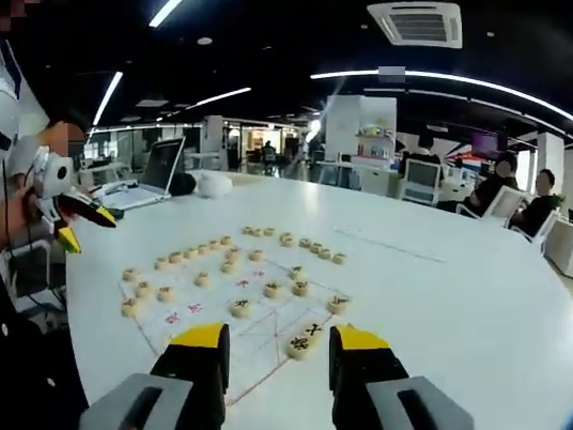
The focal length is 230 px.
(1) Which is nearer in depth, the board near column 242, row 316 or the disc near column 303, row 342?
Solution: the disc
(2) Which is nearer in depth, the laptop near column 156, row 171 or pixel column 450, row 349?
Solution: pixel column 450, row 349
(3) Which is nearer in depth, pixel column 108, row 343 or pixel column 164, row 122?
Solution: pixel column 108, row 343
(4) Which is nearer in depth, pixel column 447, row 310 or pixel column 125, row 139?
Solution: pixel column 447, row 310
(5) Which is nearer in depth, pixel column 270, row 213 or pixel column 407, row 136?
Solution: pixel column 270, row 213
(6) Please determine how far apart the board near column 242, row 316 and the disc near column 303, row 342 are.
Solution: 8.6 centimetres
